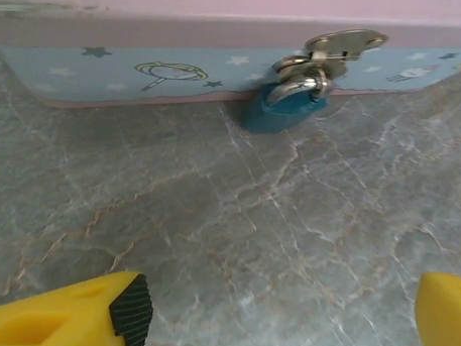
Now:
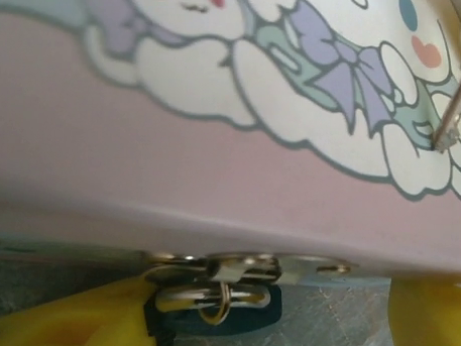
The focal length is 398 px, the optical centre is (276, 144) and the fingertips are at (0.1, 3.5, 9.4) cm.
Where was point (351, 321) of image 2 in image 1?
[418, 101]
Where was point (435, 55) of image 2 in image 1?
out of view
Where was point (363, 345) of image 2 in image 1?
[428, 119]
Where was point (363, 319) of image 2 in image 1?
[429, 102]
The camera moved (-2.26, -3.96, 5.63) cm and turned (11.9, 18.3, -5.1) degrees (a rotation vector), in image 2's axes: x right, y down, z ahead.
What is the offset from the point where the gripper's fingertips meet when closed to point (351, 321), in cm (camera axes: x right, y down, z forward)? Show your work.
Match in image 1: (418, 101)
Lens distortion: small
Corrected for the turn = (418, 101) rotated by (-11.9, -18.3, 5.1) degrees = (285, 191)
Shift in y = 191 - 321 = -130 px
Pixels from centre = 191 - 144 = 47 px
Depth = (focal length × move down - pixels from centre × move ahead) / shift = (398 × (-3.96) - 47 × 5.63) / (-130) = (-1576.08 - 264.61) / (-130) = -1840.69 / (-130) = 14.2 cm
Right of the camera = (x - centre x) × depth / focal length = (351 - 276) × 14.2 / 398 = 2.7 cm
Down from the camera = (y - centre y) × depth / focal length = (321 - 144) × 14.2 / 398 = 6.3 cm
Offset = (right, down, depth) - fingertips = (2.7, 6.3, 14.2) - (0.1, 3.5, 9.4) = (2.6, 2.8, 4.8) cm
If I closed now, would that point be between the fingertips? no
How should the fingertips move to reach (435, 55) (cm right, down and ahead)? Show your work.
Match in image 1: out of view, so can't triangulate
Depth ≈ 7.4 cm
Right of the camera = (x - centre x) × depth / focal length = (435 - 276) × 7.4 / 398 = 3.0 cm
Down from the camera = (y - centre y) × depth / focal length = (55 - 144) × 7.4 / 398 = -1.7 cm
Offset = (right, down, depth) - fingertips = (3.0, -1.7, 7.4) - (0.1, 3.5, 9.4) = (2.9, -5.2, -2.0) cm
If I closed now, would that point be between the fingertips? no
